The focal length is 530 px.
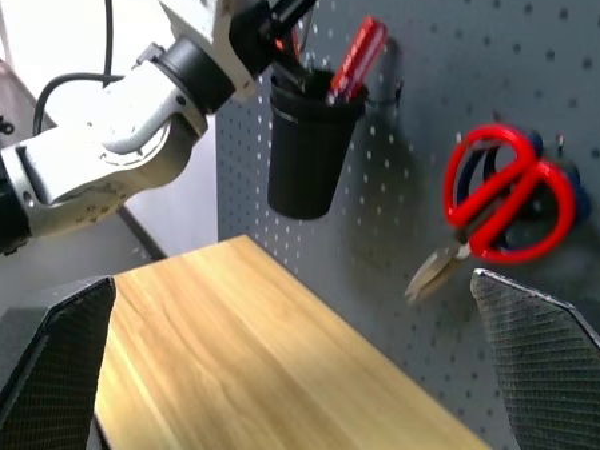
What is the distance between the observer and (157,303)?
61.5cm

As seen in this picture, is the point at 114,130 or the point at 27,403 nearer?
the point at 27,403

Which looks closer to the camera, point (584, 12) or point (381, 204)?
point (584, 12)

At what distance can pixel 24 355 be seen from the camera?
64 millimetres

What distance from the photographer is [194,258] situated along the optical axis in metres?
0.70

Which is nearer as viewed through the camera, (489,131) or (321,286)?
(489,131)

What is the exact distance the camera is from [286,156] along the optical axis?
0.45 m

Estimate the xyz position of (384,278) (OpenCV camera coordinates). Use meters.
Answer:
(0.087, 0.056, 0.557)

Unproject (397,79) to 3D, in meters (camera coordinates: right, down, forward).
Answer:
(0.080, -0.122, 0.456)

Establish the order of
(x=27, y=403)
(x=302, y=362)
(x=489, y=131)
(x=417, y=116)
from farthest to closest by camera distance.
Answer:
(x=302, y=362)
(x=417, y=116)
(x=489, y=131)
(x=27, y=403)

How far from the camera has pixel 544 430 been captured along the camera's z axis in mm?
84

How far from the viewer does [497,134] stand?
0.35 meters

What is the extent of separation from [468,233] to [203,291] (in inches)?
14.12

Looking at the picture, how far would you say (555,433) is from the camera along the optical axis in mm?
81

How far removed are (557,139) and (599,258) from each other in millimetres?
83

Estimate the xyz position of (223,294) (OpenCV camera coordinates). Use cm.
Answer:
(-9.5, 8.6, 63.5)

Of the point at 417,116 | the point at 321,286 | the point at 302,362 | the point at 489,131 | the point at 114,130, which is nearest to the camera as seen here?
the point at 114,130

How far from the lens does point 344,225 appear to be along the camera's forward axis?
585mm

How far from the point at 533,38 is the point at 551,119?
54mm

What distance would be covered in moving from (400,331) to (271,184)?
0.700ft

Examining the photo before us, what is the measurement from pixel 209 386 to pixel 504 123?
0.35m

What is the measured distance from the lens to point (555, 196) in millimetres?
353

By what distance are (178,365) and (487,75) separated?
0.39 meters
